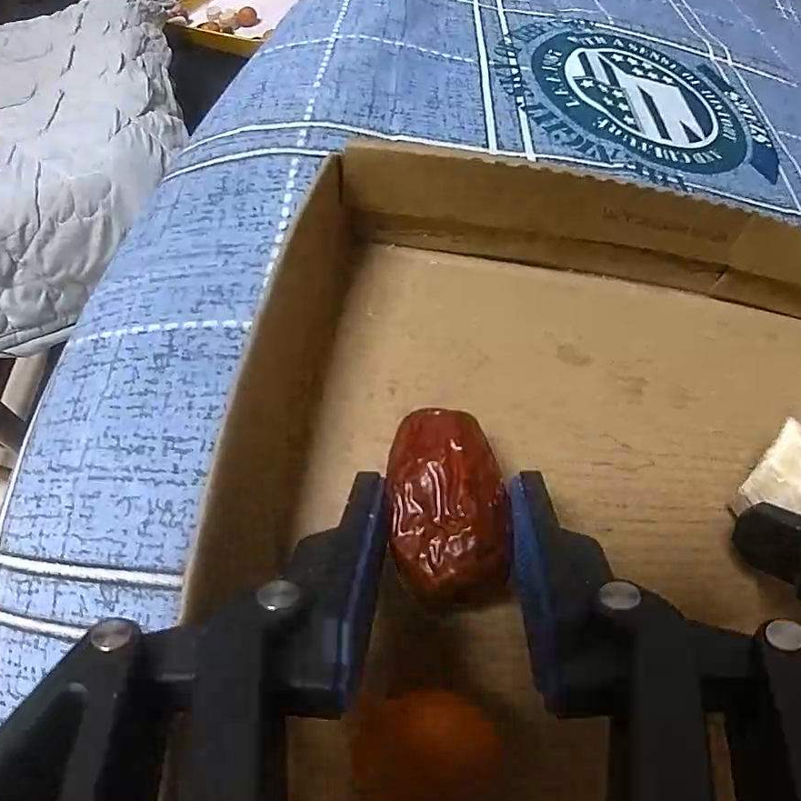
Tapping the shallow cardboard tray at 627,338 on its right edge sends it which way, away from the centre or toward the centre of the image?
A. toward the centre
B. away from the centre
A. toward the centre
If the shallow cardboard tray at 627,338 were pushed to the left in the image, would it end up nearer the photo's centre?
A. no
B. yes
B. yes
